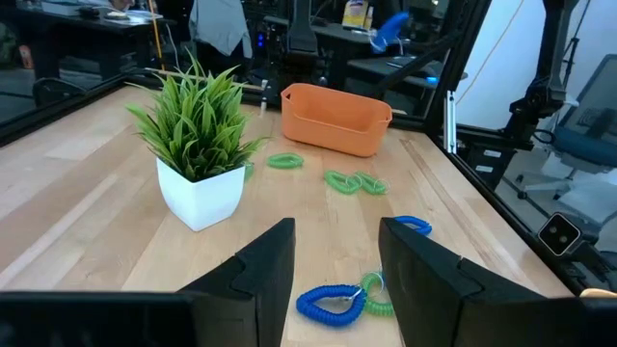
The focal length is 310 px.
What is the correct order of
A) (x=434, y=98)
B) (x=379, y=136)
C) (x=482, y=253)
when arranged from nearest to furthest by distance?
1. (x=482, y=253)
2. (x=379, y=136)
3. (x=434, y=98)

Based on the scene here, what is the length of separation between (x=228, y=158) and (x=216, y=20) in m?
2.049

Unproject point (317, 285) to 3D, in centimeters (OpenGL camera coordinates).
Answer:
(0.6, -10.4, -29.8)

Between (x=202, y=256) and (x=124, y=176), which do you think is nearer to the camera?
(x=202, y=256)

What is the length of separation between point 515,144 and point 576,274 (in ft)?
1.686

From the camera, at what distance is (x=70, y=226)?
0.306 metres

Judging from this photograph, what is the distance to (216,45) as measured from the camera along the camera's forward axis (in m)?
2.091

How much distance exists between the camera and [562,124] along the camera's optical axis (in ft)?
8.383

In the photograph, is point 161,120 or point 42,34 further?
point 42,34

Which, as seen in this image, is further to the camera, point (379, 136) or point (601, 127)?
point (601, 127)

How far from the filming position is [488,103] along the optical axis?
2639 mm

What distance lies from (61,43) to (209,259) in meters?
1.834

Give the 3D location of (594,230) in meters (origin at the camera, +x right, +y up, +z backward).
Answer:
(0.347, -0.066, -0.378)

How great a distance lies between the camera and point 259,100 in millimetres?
743

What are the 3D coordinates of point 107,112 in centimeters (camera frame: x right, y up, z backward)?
(-36.5, 11.6, -55.5)

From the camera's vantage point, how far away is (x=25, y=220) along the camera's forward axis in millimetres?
304

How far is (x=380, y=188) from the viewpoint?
48.0 cm

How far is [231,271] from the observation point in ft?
0.219

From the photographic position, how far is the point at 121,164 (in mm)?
420

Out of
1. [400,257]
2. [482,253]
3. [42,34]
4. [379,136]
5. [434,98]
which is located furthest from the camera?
[42,34]

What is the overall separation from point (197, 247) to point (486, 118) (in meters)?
2.951

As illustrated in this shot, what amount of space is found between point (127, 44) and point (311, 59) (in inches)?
56.36

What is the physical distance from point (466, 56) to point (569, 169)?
3001 mm
